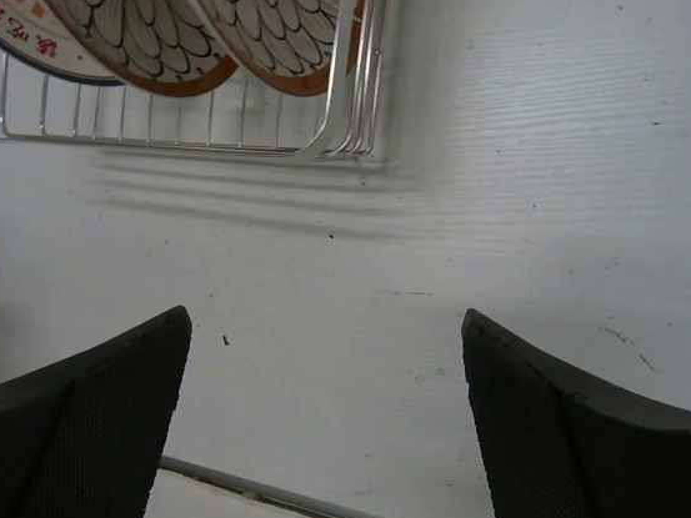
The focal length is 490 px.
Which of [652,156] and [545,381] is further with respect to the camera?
[652,156]

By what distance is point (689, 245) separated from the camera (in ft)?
0.839

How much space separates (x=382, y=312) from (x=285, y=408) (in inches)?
4.25

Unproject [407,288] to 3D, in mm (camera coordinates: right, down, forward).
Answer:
(41, 20, 322)

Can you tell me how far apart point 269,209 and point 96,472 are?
0.934 feet

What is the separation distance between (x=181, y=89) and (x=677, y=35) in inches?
10.94

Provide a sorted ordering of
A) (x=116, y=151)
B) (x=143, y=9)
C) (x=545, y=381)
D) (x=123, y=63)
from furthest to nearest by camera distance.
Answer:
(x=116, y=151) > (x=143, y=9) > (x=123, y=63) > (x=545, y=381)

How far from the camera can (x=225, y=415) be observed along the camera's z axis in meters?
0.386

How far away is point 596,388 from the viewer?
0.087m

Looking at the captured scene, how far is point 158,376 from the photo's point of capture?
0.123 metres

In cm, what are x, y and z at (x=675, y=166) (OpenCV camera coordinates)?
(17.6, -4.9, 25.8)

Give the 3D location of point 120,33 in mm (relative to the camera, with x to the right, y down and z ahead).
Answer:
(-124, -125, 268)

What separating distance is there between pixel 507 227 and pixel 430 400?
0.394 feet

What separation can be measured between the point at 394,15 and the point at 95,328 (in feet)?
1.207

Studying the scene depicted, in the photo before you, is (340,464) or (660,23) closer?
(660,23)

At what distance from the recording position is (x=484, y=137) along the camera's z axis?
0.987 feet

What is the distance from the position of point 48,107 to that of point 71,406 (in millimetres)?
490

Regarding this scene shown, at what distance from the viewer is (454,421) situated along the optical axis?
12.13 inches

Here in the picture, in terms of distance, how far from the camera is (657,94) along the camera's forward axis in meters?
0.262

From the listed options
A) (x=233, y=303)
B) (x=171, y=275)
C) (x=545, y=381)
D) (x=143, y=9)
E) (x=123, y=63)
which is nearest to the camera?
(x=545, y=381)

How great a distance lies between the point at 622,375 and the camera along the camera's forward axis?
0.269 m

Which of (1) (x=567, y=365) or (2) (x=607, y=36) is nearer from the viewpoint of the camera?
(1) (x=567, y=365)

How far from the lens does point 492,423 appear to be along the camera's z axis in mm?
117
